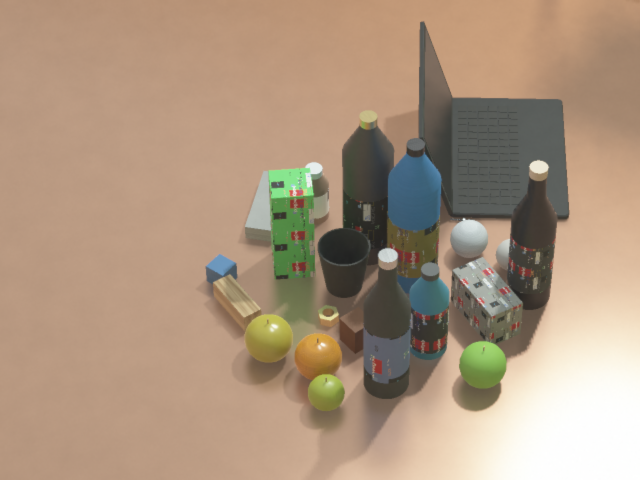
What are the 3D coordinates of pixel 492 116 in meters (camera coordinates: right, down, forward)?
(0.323, -0.231, 3.772)

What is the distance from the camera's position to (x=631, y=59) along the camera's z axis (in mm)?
3901

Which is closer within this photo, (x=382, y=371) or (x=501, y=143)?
(x=382, y=371)

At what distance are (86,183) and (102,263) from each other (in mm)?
208

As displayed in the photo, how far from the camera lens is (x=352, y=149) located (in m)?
3.361

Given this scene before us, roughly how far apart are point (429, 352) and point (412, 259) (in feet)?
0.549

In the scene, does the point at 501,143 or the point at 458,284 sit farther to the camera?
the point at 501,143

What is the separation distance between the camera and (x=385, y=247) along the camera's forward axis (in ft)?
11.513

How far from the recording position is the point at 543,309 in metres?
3.445

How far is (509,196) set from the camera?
3621 mm

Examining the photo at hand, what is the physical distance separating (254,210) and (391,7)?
2.152ft

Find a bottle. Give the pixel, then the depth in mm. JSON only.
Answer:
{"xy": [367, 182], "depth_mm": 3381}

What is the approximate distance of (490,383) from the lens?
3287mm

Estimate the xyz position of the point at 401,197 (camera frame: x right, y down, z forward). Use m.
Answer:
(0.134, -0.070, 3.318)

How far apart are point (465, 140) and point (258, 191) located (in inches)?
16.03

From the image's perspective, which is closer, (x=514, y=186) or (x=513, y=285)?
(x=513, y=285)

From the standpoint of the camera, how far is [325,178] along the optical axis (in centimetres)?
355.1

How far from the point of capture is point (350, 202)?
3.431 m
